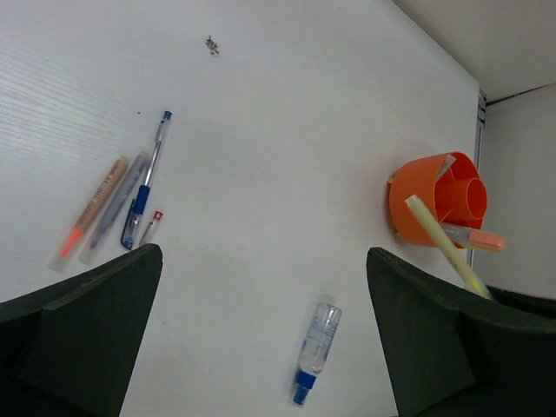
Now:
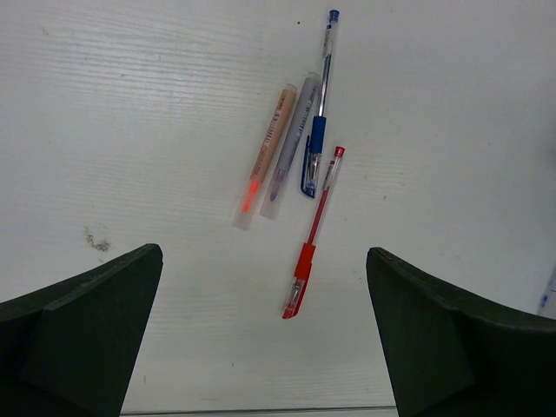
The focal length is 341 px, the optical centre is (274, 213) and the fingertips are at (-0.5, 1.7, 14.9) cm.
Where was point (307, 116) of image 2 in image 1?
[135, 184]
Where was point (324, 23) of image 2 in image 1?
[159, 118]
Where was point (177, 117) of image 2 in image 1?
[10, 164]
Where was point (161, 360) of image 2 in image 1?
out of view
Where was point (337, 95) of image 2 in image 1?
[162, 171]
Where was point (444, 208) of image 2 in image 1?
[237, 269]
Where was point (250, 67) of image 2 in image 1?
[91, 136]
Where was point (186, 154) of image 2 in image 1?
[12, 197]
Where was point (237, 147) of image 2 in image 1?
[66, 199]
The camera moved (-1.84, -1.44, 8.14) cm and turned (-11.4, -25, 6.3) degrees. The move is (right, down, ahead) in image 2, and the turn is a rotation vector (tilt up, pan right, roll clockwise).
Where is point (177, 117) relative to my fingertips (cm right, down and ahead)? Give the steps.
Same point in image 1: (10, 164)
Lens distortion: small
Without the rotation = (10, 164) rotated by (11.4, 25, -6.3) degrees = (185, 126)
Disparity in y = 126 - 117 = 9 px, too small to triangulate
Estimated depth ≈ 25.7 cm
Right of the camera = (x - centre x) × depth / focal length = (177 - 274) × 25.7 / 341 = -7.3 cm
Down from the camera = (y - centre y) × depth / focal length = (117 - 213) × 25.7 / 341 = -7.2 cm
From the fingertips = (right, down, depth) - fingertips = (-7.3, -7.2, 25.7) - (-0.5, 1.7, 14.9) = (-6.8, -8.9, 10.8) cm
Between the fingers? no
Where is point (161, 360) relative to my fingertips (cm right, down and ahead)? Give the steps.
Same point in image 1: out of view, so can't triangulate
Estimated depth ≈ 27.4 cm
Right of the camera ≈ -9.2 cm
Down from the camera ≈ 12.0 cm
From the fingertips = (right, down, depth) - fingertips = (-9.2, 12.0, 27.4) - (-0.5, 1.7, 14.9) = (-8.7, 10.3, 12.5) cm
Between the fingers? no
